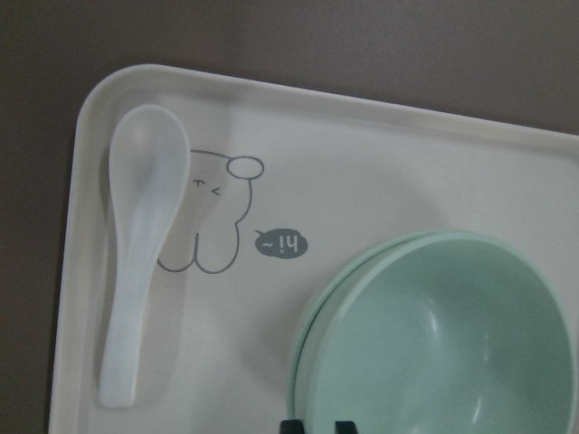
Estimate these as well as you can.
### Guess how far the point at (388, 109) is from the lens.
The point at (388, 109) sits about 22.9 centimetres away.

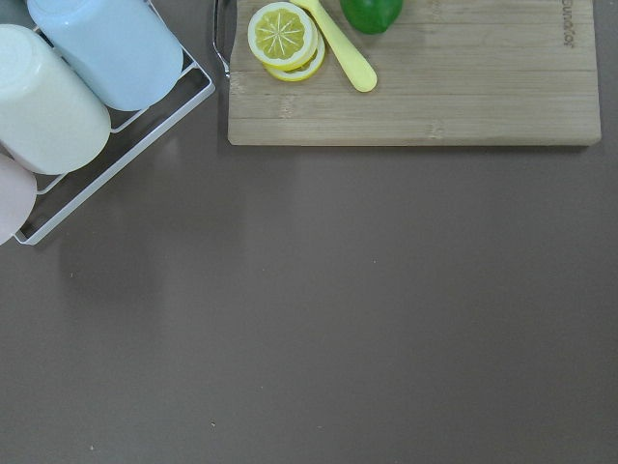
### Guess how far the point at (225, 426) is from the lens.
The point at (225, 426) sits about 39.2 centimetres away.

